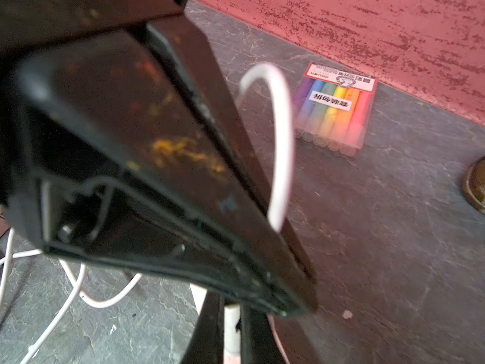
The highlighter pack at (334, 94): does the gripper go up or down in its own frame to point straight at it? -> up
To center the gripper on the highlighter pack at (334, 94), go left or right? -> right
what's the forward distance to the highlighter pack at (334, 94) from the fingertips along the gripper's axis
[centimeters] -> 24.2 cm
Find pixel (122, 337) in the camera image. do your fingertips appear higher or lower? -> higher
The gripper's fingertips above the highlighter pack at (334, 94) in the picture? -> no
